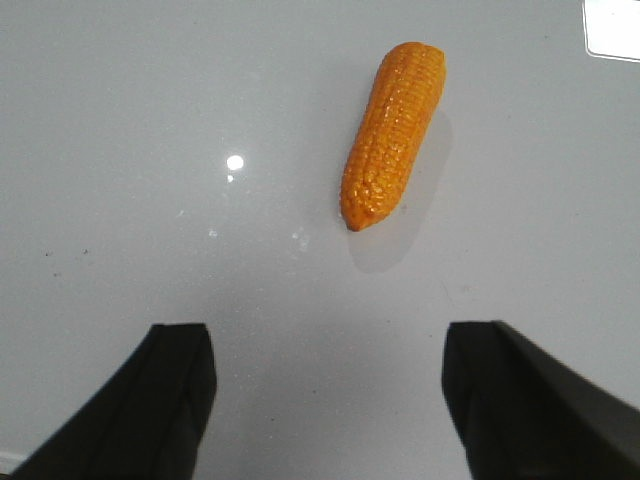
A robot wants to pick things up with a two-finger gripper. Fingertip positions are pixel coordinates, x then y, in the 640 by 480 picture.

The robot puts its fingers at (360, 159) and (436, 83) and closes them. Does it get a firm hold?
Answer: No

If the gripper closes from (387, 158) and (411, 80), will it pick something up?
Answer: No

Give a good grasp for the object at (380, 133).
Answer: [[342, 133], [435, 159]]

